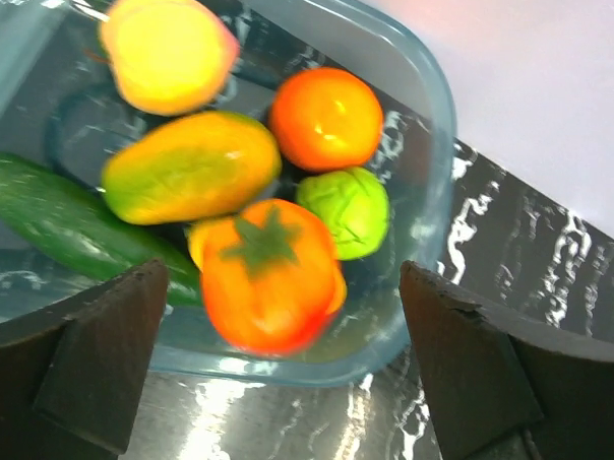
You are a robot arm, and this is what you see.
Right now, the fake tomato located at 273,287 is 34 millimeters from the gripper tips.
